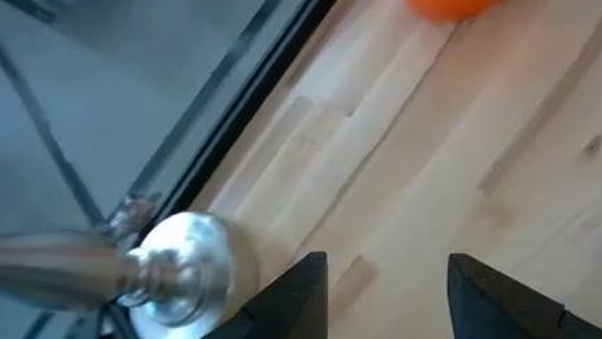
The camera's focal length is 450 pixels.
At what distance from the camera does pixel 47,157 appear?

around 2372mm

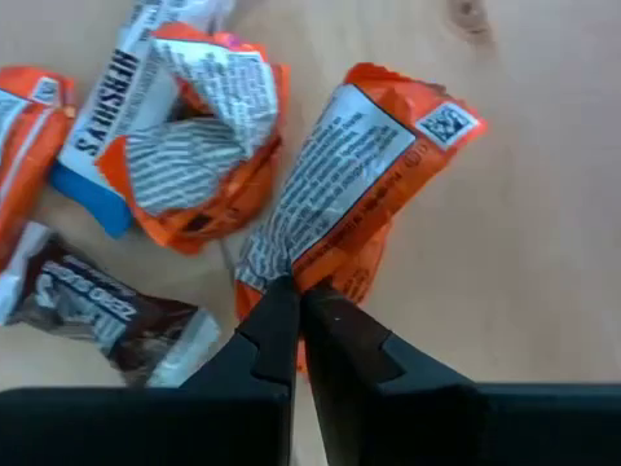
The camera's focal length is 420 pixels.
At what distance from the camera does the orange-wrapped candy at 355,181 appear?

around 87mm

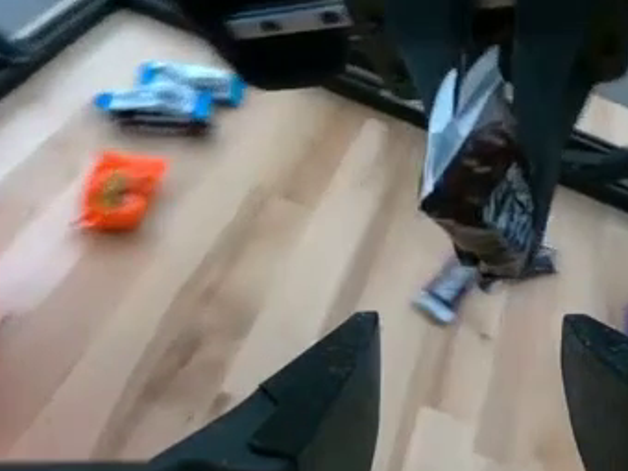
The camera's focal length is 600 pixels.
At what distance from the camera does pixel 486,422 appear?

around 414mm

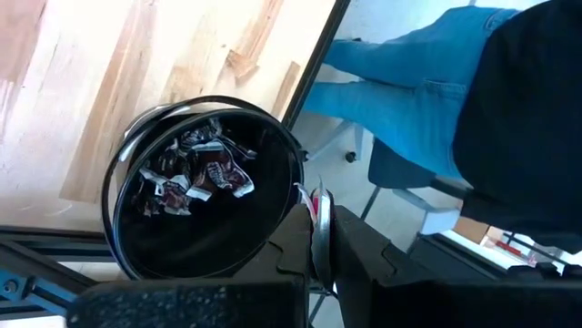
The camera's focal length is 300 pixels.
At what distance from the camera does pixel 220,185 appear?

around 285mm

